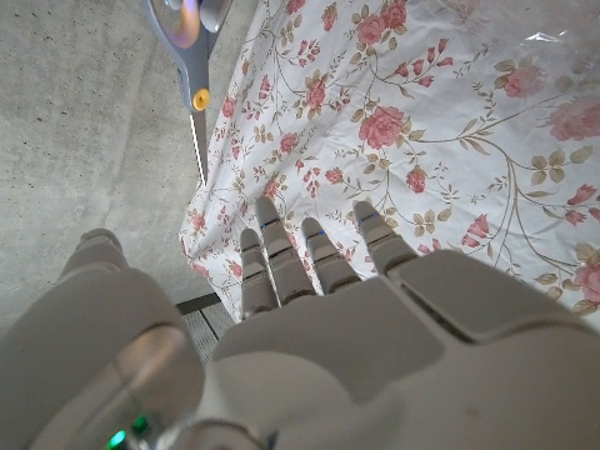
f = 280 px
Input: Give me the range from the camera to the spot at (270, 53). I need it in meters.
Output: The spot at (270, 53) sits about 0.75 m away.
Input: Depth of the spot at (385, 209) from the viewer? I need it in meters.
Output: Roughly 0.61 m from the viewpoint.
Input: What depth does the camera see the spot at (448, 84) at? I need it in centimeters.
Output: That's 55 cm.
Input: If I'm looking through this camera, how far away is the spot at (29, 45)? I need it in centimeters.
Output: I'd estimate 54 cm.
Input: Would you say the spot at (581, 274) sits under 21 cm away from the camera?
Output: No
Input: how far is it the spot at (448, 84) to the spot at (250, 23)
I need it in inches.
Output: My estimate is 23 in.
